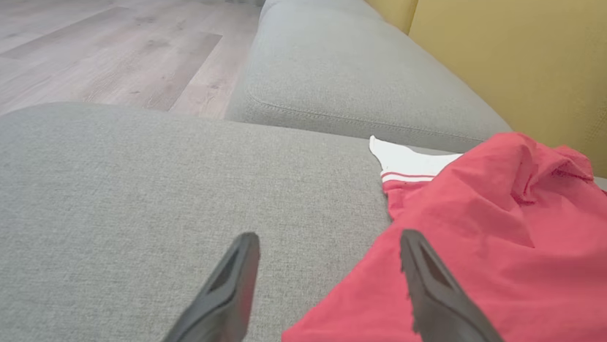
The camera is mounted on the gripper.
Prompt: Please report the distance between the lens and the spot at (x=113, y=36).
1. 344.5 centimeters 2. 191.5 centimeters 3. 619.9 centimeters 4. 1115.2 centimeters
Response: 2

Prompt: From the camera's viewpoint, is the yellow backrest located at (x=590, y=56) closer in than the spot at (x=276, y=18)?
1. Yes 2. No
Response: 1

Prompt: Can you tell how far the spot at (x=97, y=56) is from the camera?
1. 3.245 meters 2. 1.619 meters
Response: 2

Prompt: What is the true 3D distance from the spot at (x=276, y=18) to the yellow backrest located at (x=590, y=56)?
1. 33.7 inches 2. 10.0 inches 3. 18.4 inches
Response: 1

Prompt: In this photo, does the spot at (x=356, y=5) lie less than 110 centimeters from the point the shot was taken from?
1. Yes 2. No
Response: 2

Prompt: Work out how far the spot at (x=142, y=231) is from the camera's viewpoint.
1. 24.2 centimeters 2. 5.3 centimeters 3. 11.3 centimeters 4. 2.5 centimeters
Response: 1

